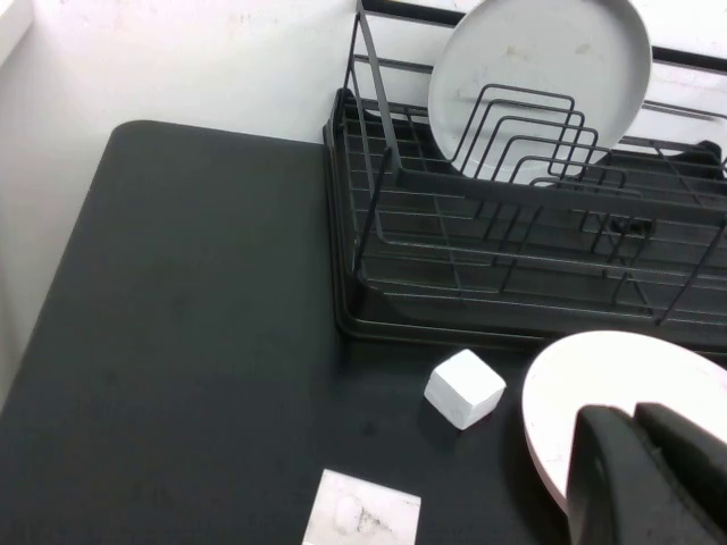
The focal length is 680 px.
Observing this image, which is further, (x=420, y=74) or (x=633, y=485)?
(x=420, y=74)

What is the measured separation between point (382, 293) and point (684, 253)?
0.32 metres

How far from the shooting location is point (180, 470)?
14.80 inches

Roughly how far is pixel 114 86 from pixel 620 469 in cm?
68.4

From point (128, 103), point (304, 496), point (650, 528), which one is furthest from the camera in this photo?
point (128, 103)

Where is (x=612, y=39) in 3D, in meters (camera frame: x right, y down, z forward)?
(0.218, -0.211, 0.597)

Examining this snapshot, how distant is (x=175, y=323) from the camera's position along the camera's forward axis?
0.46m

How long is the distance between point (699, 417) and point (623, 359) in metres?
0.06

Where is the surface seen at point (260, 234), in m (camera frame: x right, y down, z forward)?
(-0.080, -0.039, 0.553)

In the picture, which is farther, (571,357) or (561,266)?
(561,266)

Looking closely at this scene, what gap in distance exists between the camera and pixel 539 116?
25.05 inches

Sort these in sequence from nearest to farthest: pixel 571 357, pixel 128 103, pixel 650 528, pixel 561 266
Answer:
pixel 650 528
pixel 571 357
pixel 561 266
pixel 128 103

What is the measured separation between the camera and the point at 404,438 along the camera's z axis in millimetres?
419

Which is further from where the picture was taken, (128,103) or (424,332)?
(128,103)

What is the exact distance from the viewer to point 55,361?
1.374 ft

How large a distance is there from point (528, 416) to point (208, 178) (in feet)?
1.13

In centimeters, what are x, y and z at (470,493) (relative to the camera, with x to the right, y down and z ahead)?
(6.4, 12.1, 39.7)

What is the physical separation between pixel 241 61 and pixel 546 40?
0.948 ft

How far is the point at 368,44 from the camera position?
1.780 feet

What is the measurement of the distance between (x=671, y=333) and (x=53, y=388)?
0.43 m

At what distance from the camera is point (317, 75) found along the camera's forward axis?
2.276ft

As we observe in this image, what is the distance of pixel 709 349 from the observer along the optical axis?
525mm

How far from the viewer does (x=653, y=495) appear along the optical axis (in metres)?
0.08
